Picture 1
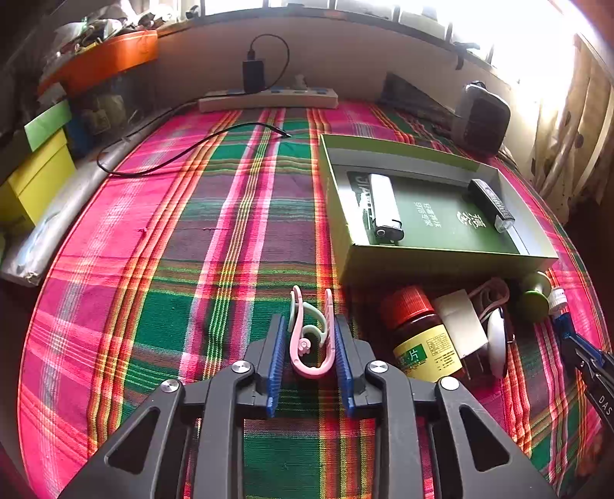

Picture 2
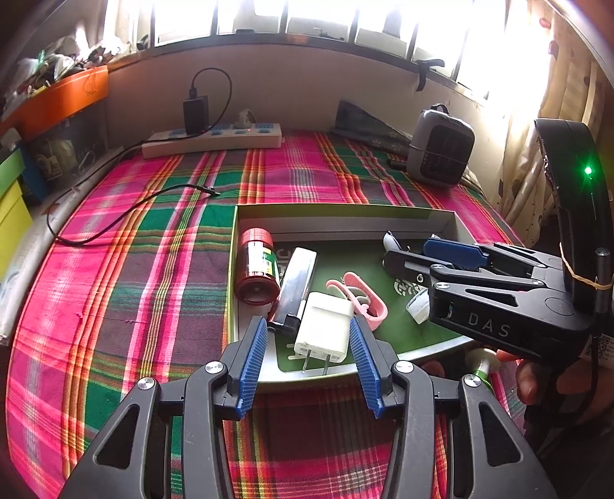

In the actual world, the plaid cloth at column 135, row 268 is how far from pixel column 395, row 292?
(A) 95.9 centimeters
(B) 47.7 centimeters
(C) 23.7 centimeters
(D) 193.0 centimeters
(C) 23.7 centimeters

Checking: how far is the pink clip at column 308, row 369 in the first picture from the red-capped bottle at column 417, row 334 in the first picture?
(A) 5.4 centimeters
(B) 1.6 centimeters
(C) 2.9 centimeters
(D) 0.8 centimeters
(A) 5.4 centimeters

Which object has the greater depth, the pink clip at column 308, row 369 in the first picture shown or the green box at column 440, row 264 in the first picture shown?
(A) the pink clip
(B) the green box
(B) the green box

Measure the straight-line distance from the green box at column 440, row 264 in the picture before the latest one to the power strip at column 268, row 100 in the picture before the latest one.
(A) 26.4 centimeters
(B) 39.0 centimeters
(B) 39.0 centimeters

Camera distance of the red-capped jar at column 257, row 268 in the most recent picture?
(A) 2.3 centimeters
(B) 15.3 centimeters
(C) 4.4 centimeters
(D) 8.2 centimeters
(B) 15.3 centimeters

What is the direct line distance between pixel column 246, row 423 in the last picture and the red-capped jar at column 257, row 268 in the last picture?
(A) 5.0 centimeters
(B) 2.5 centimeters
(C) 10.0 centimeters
(C) 10.0 centimeters

